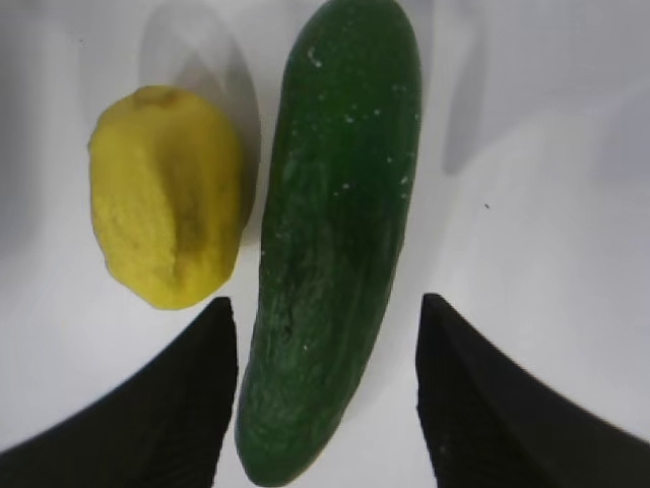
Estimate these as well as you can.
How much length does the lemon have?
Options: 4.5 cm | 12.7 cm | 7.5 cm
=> 7.5 cm
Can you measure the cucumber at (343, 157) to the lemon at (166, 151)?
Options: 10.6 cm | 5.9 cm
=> 5.9 cm
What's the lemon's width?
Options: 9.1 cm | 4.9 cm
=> 4.9 cm
